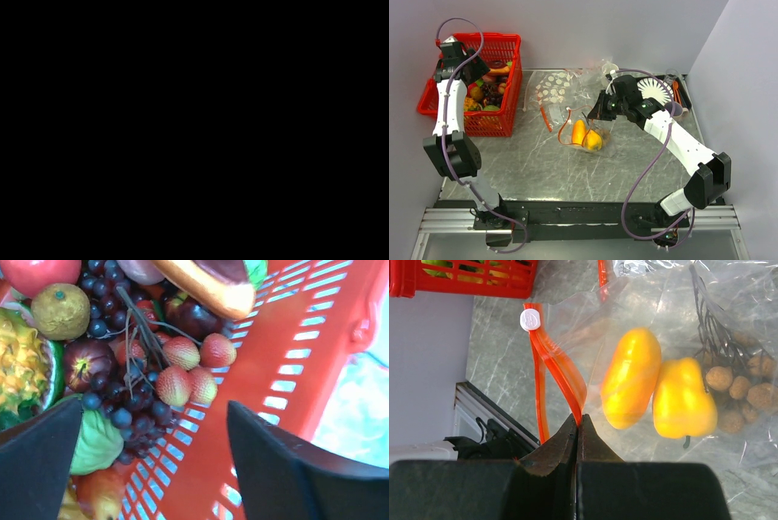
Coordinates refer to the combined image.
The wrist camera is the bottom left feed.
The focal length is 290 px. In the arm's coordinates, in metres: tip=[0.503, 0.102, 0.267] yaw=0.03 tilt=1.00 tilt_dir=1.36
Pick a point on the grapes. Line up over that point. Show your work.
Grapes: pixel (115, 403)
Where the gripper would land: (110, 399)
Error right in the image: about 0.004 m
Error up in the image: about -0.004 m
Image right, in the arm's axes = (cos(yaw), sin(yaw)) = (cos(0.03), sin(0.03)) = (1.000, 0.030)
Image up, in the arm's axes = (-sin(yaw), cos(yaw)) = (-0.030, 1.000)
Move = error right * image right + error up * image up = 0.004 * (1.000, 0.030) + (-0.004) * (-0.030, 1.000) = (0.004, -0.004) m
Goal = tip + move = (0.503, 0.102) + (0.004, -0.004) = (0.507, 0.098) m
Length of the move = sqrt(0.004^2 + (-0.004)^2) = 0.006 m
Lined up already (within 0.02 m)? 0.006 < 0.02, so yes
